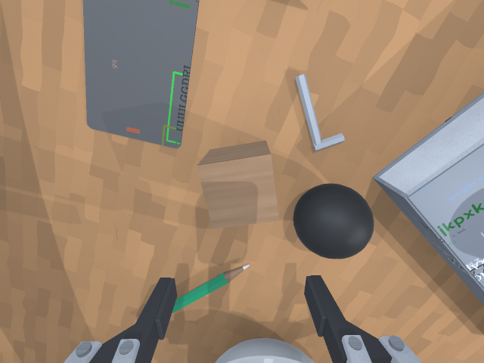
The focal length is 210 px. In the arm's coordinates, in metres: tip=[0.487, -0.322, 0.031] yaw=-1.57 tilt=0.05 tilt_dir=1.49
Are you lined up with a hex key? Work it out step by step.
Hex key: pixel (312, 117)
Spot straight below the gripper: (243, 241)
Offset right in the picture ≈ 0.037 m
Offset up in the picture ≈ 0.082 m
Picture right, in the arm's axes = (cos(yaw), sin(yaw)) = (cos(-1.57), sin(-1.57)) = (0.001, -1.000)
Picture up, in the arm's axes = (-sin(yaw), cos(yaw)) = (1.000, 0.001)
Move = offset right × picture right + offset up × picture up = 0.037 × (0.001, -1.000) + 0.082 × (1.000, 0.001) = (0.082, -0.037) m
New position = tip + move = (0.487, -0.322) + (0.082, -0.037) = (0.569, -0.359) m
Distance to move = √(0.082² + (-0.037)²) = 0.090 m
Lined up (within 0.02 m)? 0.090 ≥ 0.02, so no
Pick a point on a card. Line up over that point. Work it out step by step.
Card: pixel (138, 66)
Spot straight below the gripper: (243, 241)
Offset right in the picture ≈ -0.053 m
Offset up in the picture ≈ 0.107 m
Picture right, in the arm's axes = (cos(yaw), sin(yaw)) = (cos(-1.57), sin(-1.57)) = (0.001, -1.000)
Picture up, in the arm's axes = (-sin(yaw), cos(yaw)) = (1.000, 0.001)
Move = offset right × picture right + offset up × picture up = -0.053 × (0.001, -1.000) + 0.107 × (1.000, 0.001) = (0.107, 0.053) m
New position = tip + move = (0.487, -0.322) + (0.107, 0.053) = (0.594, -0.269) m
Distance to move = √(0.107² + 0.053²) = 0.119 m
Lined up before the move (within 0.02 m)? 0.119 ≥ 0.02, so no
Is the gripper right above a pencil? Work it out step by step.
Pencil: pixel (207, 288)
Spot straight below the gripper: (243, 241)
Offset right in the picture ≈ -0.025 m
Offset up in the picture ≈ -0.035 m
Picture right, in the arm's axes = (cos(yaw), sin(yaw)) = (cos(-1.57), sin(-1.57)) = (0.001, -1.000)
Picture up, in the arm's axes = (-sin(yaw), cos(yaw)) = (1.000, 0.001)
Move = offset right × picture right + offset up × picture up = -0.025 × (0.001, -1.000) + (-0.035) × (1.000, 0.001) = (-0.035, 0.025) m
New position = tip + move = (0.487, -0.322) + (-0.035, 0.025) = (0.452, -0.297) m
Distance to move = √((-0.035)² + 0.025²) = 0.043 m
Lined up (within 0.02 m)? 0.043 ≥ 0.02, so no
